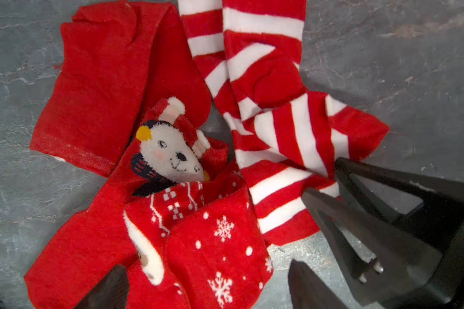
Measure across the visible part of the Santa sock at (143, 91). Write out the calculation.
Actual span ≈ 12.5 cm
Edge pixels: (61, 70), (209, 108)
Apparent span = sqrt((209 - 61)^2 + (108 - 70)^2) = 153 px
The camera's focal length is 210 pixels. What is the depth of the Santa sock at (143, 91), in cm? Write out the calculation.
Distance = focal length * actual span / apparent span = 210 * 12.5 / 153 = 17.2 cm
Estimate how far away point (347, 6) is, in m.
0.19
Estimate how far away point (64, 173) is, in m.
0.19
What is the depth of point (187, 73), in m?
0.18
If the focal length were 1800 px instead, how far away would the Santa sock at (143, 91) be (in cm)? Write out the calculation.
Distance = focal length * actual span / apparent span = 1800 * 12.5 / 153 = 147.1 cm
